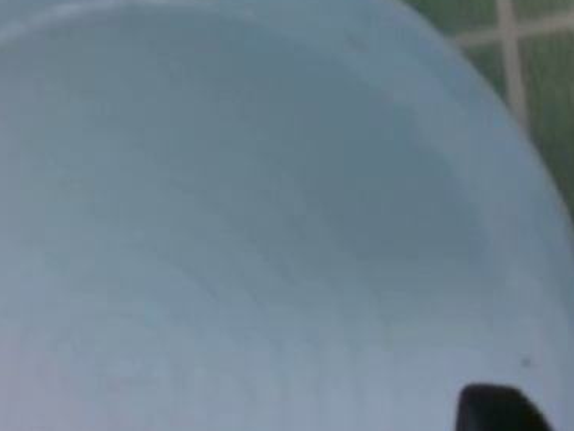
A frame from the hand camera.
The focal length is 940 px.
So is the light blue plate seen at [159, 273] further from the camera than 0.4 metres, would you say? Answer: No.
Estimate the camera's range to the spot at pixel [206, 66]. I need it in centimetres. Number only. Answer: 21.5
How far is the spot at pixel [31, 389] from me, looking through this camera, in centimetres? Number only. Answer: 22.1
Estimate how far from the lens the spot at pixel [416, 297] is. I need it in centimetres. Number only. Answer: 20.0
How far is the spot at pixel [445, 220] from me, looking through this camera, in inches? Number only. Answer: 7.8
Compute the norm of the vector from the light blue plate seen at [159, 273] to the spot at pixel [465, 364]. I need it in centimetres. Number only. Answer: 7.0
